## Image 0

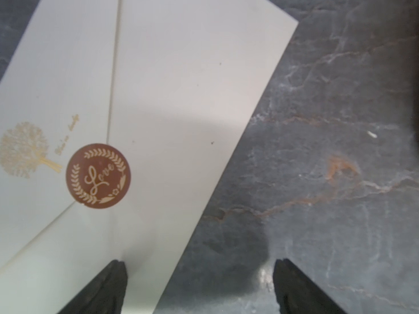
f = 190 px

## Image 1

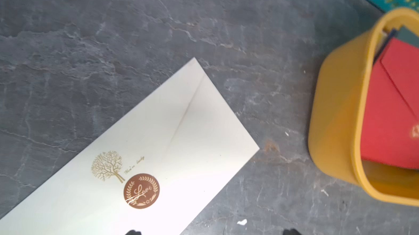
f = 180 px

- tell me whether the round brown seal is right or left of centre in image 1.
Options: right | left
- left
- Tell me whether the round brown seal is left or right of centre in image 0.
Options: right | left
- left
